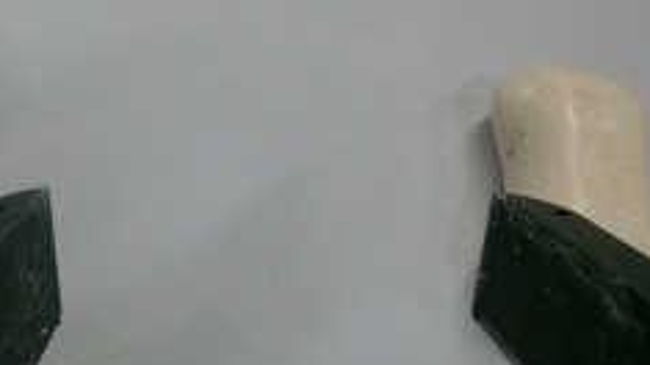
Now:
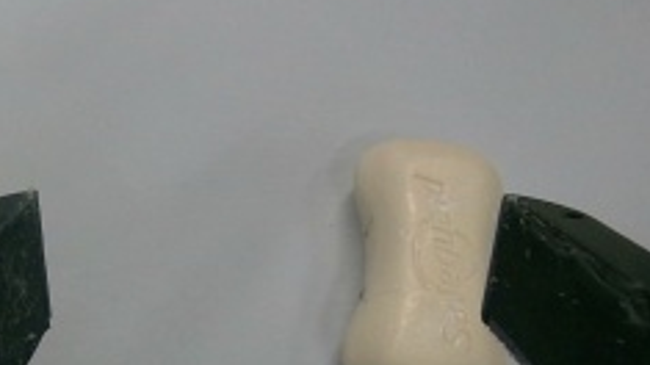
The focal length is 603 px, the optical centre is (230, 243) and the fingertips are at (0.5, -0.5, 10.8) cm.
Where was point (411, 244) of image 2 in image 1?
[577, 153]
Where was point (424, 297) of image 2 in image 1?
[596, 204]
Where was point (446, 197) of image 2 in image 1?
[608, 115]
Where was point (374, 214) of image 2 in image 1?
[524, 128]
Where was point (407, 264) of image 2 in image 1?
[574, 170]
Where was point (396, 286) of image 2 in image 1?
[563, 191]
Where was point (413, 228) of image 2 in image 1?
[577, 138]
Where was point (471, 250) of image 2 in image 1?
[637, 168]
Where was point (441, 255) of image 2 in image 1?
[608, 169]
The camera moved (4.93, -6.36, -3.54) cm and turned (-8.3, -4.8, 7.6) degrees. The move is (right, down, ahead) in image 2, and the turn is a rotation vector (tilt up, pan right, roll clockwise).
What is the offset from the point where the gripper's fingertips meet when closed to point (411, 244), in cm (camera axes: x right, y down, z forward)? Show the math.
In image 1: (577, 153)
Lens distortion: small
With the camera's turn undone = (577, 153) rotated by (8.3, 4.8, -7.6) degrees = (641, 0)
Disparity in y = 0 − 244 = -244 px
Pixels from centre = 0 − 243 = -243 px
Depth = (focal length × move down − pixels from centre × move ahead) / disparity = (603 × (-6.36) − (-243) × (-3.54)) / (-244) = (-3835.08 − 860.22) / (-244) = -4695.3 / (-244) = 19.2 cm
Right of the camera = (x − centre x) × depth / focal length = (411 − 230) × 19.2 / 603 = 5.8 cm
Down from the camera = (y − centre y) × depth / focal length = (244 − 243) × 19.2 / 603 = 0.0 cm
From the fingertips = (right, down, depth) − fingertips = (5.8, 0.0, 19.2) − (0.5, -0.5, 10.8) = (5.3, 0.5, 8.4) cm
Would closing now pinch that exact spot? no
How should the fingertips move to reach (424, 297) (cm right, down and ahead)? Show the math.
In image 1: (596, 204)
Lens distortion: small
With the camera's turn undone = (596, 204) rotated by (8.3, 4.8, -7.6) degrees = (665, 54)
Disparity in y = 54 − 297 = -243 px
Pixels from centre = 54 − 243 = -189 px
Depth = (focal length × move down − pixels from centre × move ahead) / disparity = (603 × (-6.36) − (-189) × (-3.54)) / (-243) = (-3835.08 − 669.06) / (-243) = -4504.14 / (-243) = 18.5 cm
Right of the camera = (x − centre x) × depth / focal length = (424 − 230) × 18.5 / 603 = 6.0 cm
Down from the camera = (y − centre y) × depth / focal length = (297 − 243) × 18.5 / 603 = 1.7 cm
From the fingertips = (right, down, depth) − fingertips = (6.0, 1.7, 18.5) − (0.5, -0.5, 10.8) = (5.5, 2.2, 7.7) cm
Would closing now pinch that exact spot? no
